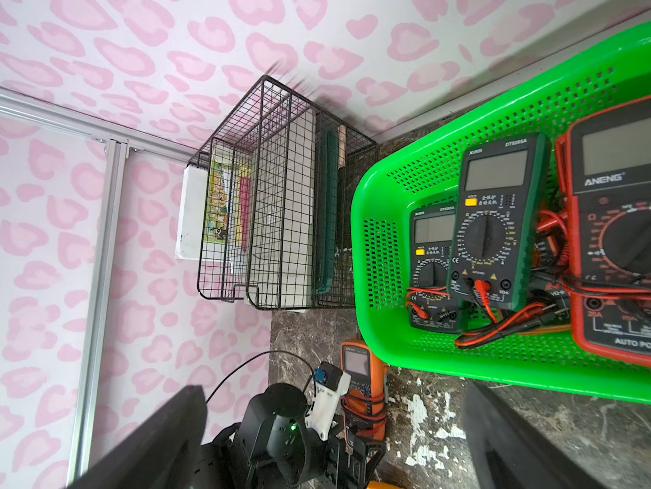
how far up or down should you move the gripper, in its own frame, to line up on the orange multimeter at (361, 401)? down 12.9 in
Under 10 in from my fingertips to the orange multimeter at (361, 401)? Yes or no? no
